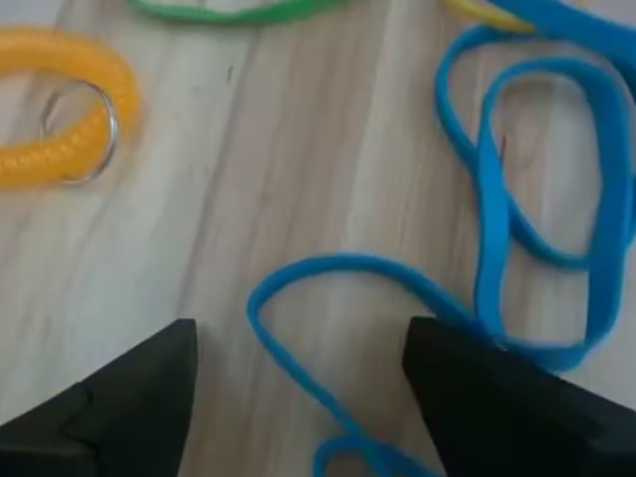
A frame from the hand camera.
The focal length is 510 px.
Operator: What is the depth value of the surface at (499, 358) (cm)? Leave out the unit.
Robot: 8.7
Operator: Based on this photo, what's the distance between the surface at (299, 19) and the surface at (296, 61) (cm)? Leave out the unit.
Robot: 1.2
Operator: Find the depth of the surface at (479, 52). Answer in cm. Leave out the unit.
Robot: 12.4
